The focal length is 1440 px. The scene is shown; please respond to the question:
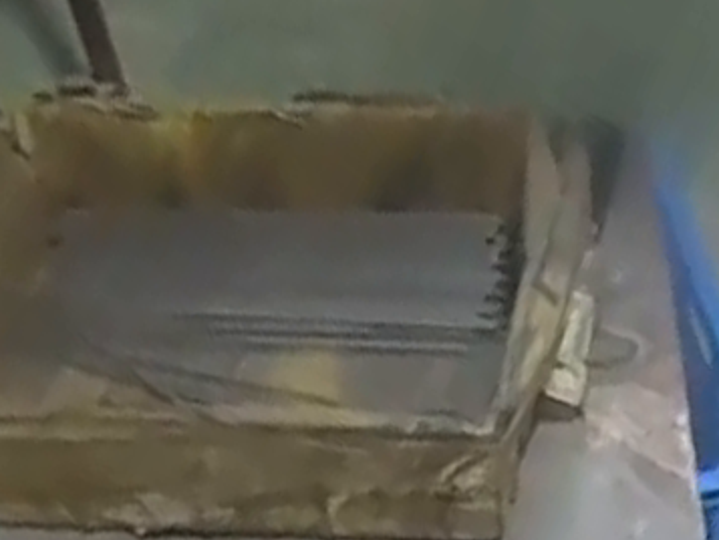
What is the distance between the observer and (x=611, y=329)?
0.59 metres

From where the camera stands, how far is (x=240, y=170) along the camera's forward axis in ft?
2.07

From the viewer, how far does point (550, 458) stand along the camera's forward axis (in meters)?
0.56

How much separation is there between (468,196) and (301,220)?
74 millimetres

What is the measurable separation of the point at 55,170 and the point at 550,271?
24.0 cm

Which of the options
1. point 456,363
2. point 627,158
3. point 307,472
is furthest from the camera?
point 627,158

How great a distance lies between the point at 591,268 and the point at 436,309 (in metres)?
0.07

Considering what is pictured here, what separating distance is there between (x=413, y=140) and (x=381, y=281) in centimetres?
6.5

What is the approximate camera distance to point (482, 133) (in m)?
0.60

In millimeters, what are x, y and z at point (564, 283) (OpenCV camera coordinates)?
(76, 5, 529)

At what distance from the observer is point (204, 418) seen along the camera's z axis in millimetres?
498

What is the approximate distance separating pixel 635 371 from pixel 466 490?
10.8cm

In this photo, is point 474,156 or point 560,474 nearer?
point 560,474

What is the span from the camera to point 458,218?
62.5 cm

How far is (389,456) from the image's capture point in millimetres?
491

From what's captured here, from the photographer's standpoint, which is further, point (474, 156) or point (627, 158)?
point (627, 158)

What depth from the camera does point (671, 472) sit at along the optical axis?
546 mm

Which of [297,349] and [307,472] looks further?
[297,349]

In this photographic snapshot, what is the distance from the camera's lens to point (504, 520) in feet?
1.76

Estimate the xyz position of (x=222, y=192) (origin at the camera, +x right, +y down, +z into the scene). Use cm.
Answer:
(-5.9, -3.3, 63.5)

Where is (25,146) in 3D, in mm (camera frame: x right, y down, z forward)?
(-144, -53, 646)

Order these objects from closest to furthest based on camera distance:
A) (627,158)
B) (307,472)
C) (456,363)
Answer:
(307,472) < (456,363) < (627,158)

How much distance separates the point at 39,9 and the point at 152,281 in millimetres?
1447
